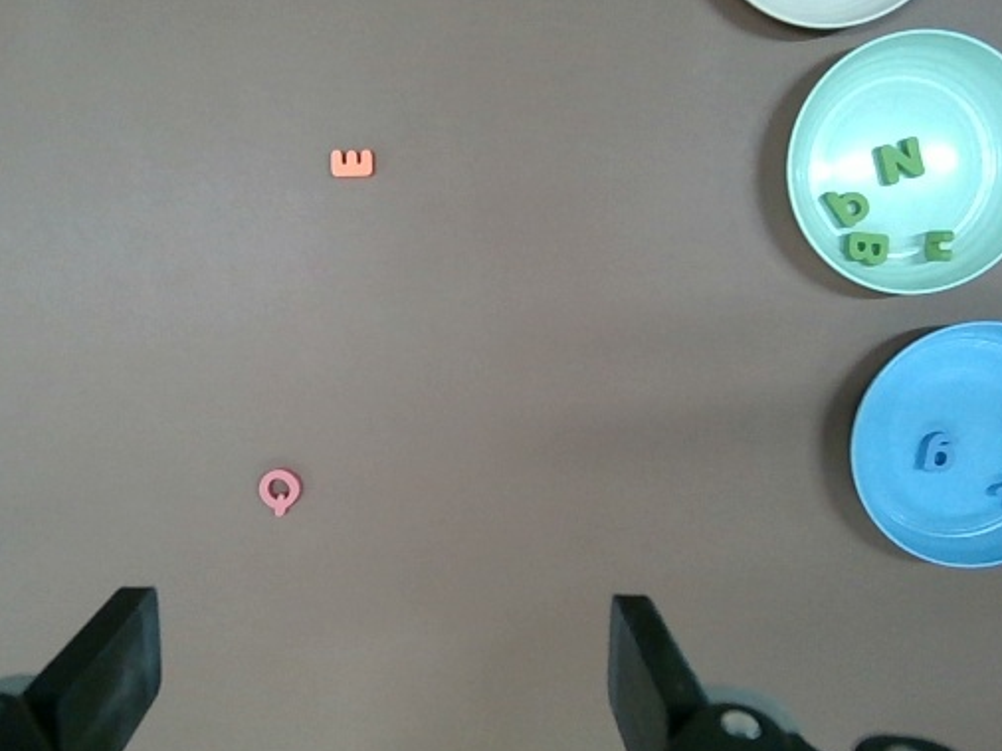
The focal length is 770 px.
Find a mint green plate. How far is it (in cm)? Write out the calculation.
Pixel: (917, 145)
Opposite edges: (918, 30), (918, 292)
Size in pixels = 292 − 30 = 262 px
Actual size ≈ 19.7 cm
Distance from the camera = focal length × actual size ÷ size in pixels = 770 × 19.7 ÷ 262 = 57.9 cm
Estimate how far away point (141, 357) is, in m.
0.630
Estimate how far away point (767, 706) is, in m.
0.649
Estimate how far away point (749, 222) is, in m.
0.610
